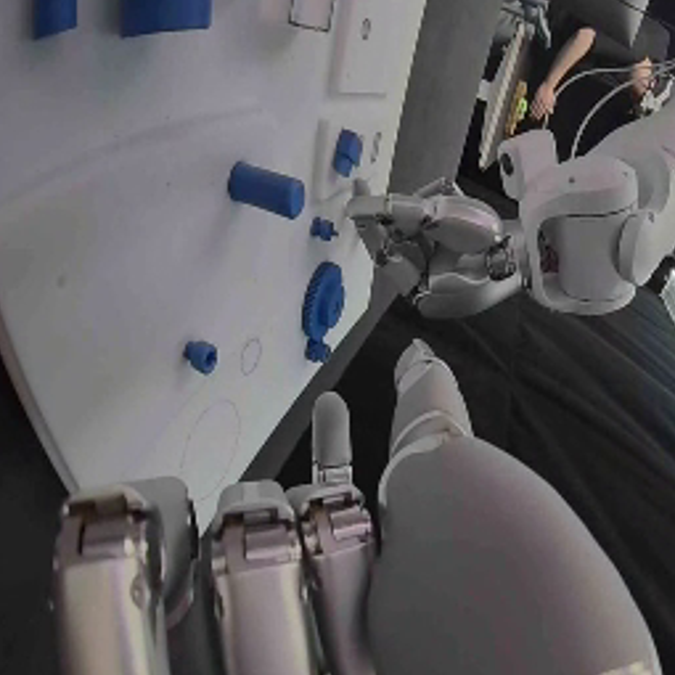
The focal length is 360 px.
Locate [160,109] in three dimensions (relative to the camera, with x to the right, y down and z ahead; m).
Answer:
(-0.068, -0.070, 0.125)

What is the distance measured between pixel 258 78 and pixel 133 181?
7.8 cm

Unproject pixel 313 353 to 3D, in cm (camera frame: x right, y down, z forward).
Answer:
(-2.2, 1.1, 33.8)

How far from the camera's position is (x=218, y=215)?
0.579 ft

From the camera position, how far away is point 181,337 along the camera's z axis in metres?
0.176

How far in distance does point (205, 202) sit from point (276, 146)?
5.8 centimetres

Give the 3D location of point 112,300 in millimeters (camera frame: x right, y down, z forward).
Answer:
(-88, -15, 131)

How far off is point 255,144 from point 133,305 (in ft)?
0.294

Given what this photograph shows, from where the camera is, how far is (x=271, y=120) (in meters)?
0.190

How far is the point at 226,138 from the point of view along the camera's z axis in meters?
0.164

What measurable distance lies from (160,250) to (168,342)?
0.123 feet

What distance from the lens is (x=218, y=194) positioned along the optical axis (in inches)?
6.75

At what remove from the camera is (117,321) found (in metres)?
0.135

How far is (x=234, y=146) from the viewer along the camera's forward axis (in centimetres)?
17.1

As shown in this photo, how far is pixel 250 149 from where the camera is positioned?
18.2 centimetres

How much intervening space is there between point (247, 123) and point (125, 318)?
93 mm

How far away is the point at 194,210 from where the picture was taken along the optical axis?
16.0 cm
